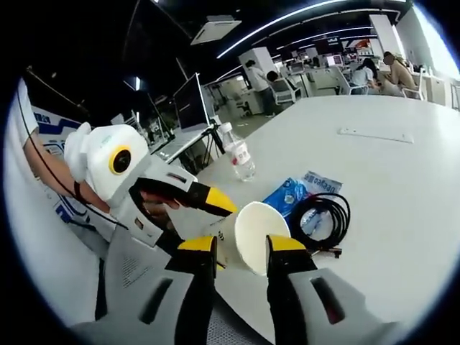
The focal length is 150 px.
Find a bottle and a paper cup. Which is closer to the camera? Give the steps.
Bottle: pixel (235, 147), depth ≈ 38.8 cm
Paper cup: pixel (241, 233), depth ≈ 10.6 cm
Compare the depths: 10.6 < 38.8
Answer: paper cup
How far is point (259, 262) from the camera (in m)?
0.104
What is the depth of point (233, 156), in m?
0.398
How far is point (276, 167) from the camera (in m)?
0.442
